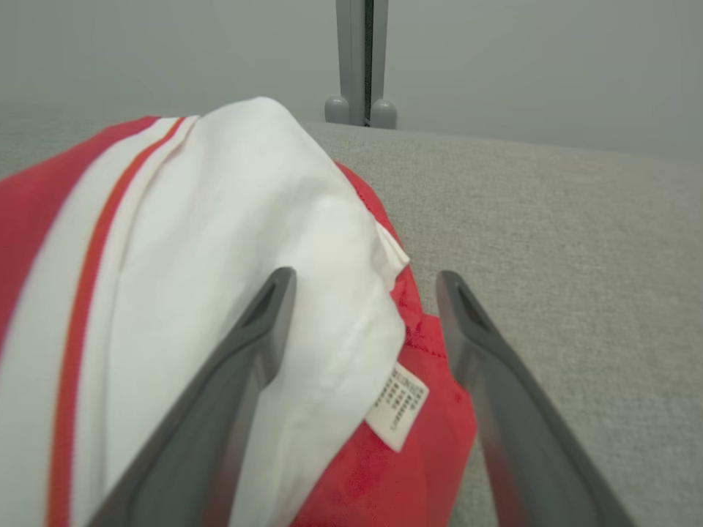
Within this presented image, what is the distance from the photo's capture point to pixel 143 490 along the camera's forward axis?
0.175 feet

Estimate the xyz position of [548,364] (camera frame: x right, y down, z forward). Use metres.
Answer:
(0.078, 0.040, 0.138)

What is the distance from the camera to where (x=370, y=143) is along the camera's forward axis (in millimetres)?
251

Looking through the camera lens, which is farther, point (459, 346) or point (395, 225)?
point (395, 225)

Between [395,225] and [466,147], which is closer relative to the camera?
[395,225]

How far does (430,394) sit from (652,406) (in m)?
0.088

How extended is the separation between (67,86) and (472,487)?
2.621 ft

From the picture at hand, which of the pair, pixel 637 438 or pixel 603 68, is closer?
pixel 637 438

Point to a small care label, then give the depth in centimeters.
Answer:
[398,405], 11.4 centimeters

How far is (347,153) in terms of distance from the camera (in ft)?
0.785

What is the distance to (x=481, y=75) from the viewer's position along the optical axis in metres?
0.456

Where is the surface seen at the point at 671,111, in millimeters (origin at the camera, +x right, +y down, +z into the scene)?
(420, -200, 430)

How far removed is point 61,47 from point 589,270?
0.758 meters

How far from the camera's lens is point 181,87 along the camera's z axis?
0.562 m

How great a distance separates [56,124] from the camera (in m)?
0.277

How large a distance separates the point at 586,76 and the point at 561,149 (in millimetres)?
262

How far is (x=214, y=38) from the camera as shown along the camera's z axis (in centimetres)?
49.3

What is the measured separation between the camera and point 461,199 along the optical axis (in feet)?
0.673
